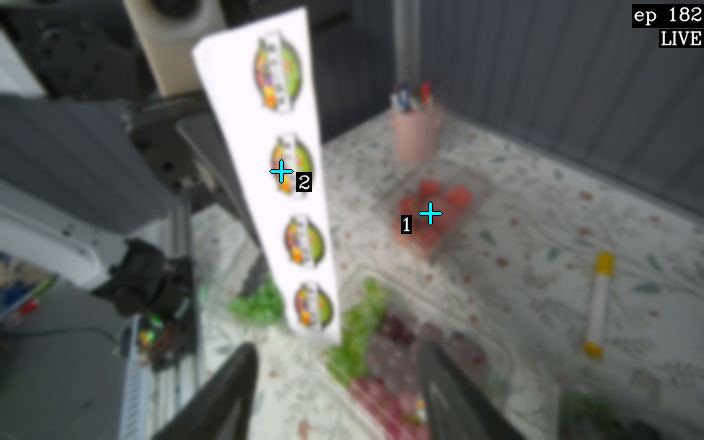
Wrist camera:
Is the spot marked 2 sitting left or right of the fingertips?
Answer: left
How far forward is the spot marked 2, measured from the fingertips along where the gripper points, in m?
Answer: 0.024
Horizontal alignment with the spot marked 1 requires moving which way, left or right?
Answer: right
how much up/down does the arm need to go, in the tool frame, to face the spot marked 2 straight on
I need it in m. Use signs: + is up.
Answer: 0.061
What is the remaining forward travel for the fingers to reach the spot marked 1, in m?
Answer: 0.294
